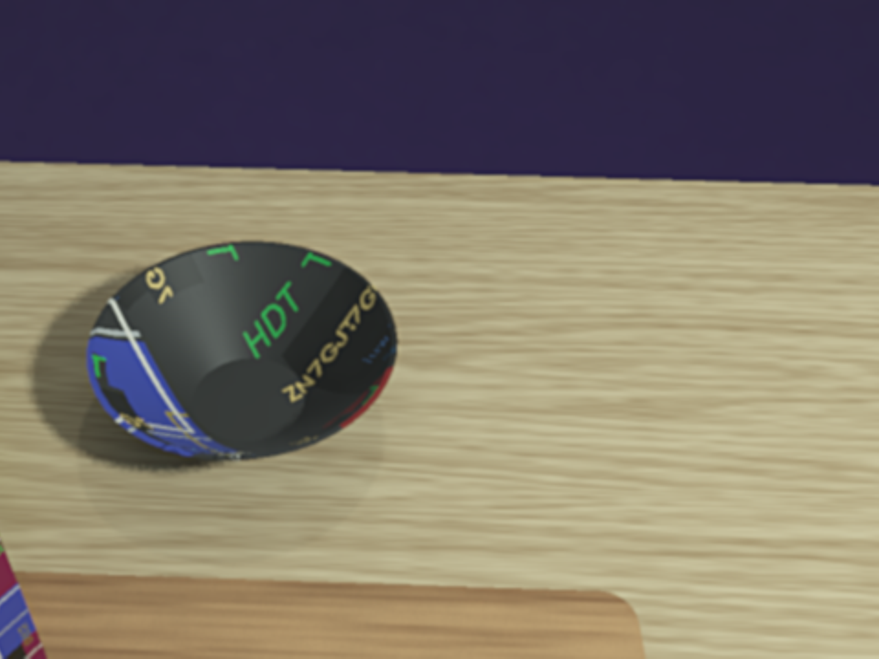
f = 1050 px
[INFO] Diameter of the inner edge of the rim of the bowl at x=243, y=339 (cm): 10 cm
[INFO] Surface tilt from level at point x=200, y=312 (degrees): 44 deg
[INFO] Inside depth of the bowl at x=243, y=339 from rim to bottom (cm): 3 cm
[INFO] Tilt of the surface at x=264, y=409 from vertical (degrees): 90 deg
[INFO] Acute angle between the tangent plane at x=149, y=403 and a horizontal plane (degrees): 44 deg
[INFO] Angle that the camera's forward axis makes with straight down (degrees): 46 deg
